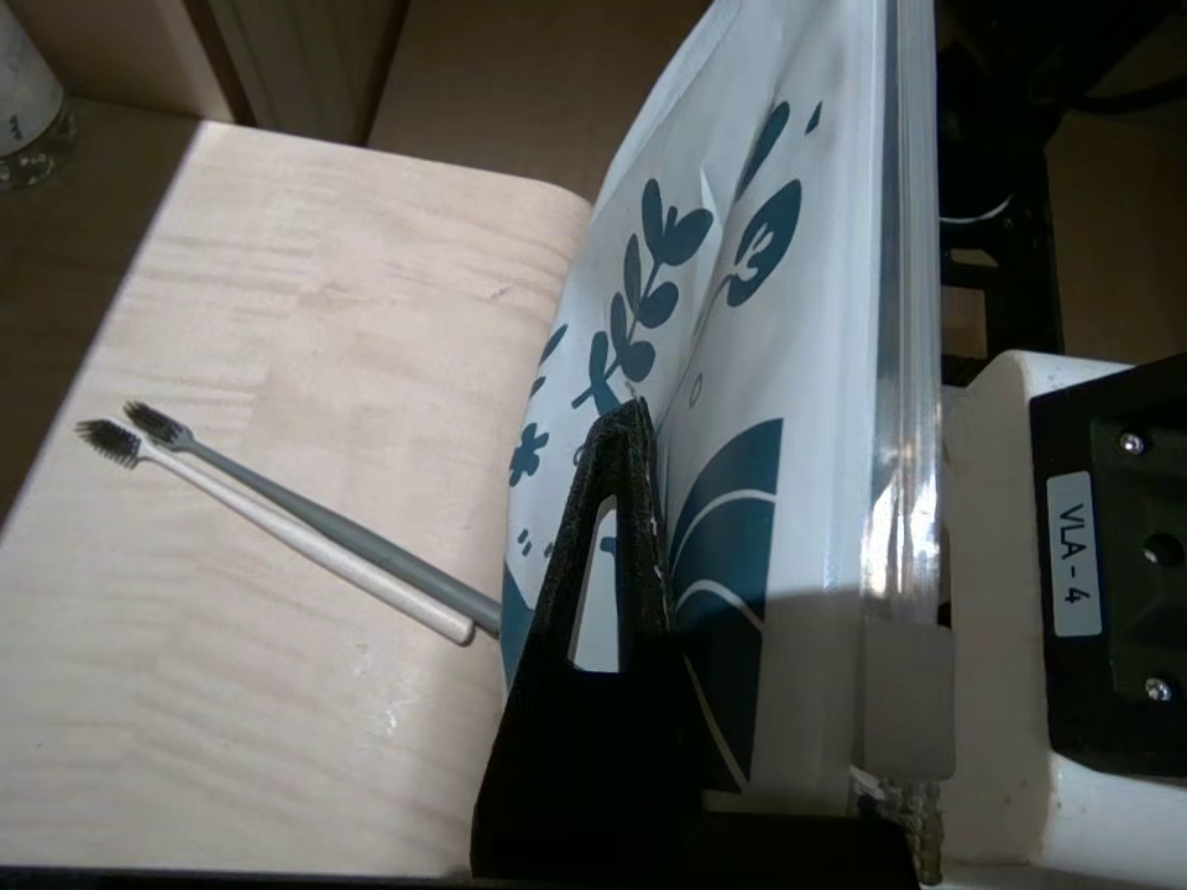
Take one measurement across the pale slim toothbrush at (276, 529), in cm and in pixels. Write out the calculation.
Real size ≈ 17.7 cm
Edges: (82, 422), (471, 638)
Size in the image = √((471 - 82)² + (638 - 422)²) = 445 px
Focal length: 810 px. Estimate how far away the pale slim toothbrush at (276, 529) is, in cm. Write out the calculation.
Depth = focal length × real size / size in the image = 810 × 17.7 / 445 = 32.2 cm
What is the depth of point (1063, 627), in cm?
18.5
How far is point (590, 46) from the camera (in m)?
1.454
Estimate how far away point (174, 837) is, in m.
0.275
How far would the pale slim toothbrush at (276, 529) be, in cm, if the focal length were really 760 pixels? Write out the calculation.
Depth = focal length × real size / size in the image = 760 × 17.7 / 445 = 30.2 cm
